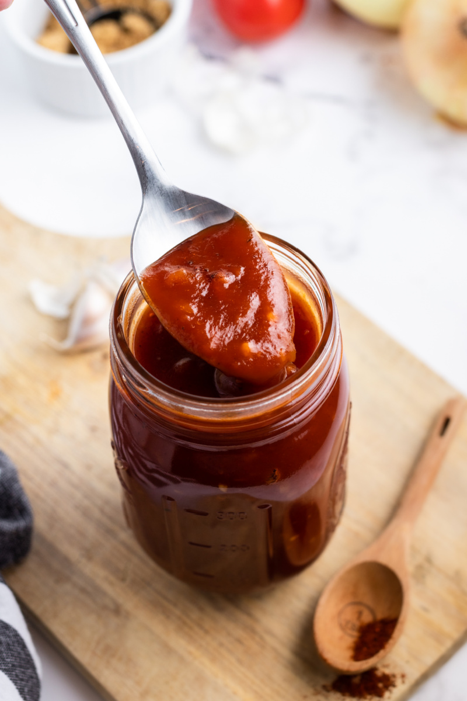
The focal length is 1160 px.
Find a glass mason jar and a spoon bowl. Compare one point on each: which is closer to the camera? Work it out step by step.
Glass mason jar: pixel (233, 456), depth ≈ 37.5 cm
Spoon bowl: pixel (356, 612), depth ≈ 45.0 cm
Compare the depths: 37.5 < 45.0
Closer: glass mason jar
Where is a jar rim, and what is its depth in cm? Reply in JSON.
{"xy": [244, 403], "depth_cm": 35.7}
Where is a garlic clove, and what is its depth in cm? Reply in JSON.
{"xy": [87, 320], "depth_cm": 51.5}
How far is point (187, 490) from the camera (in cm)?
38.8
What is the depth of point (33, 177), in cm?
65.0
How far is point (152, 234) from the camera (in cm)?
40.0
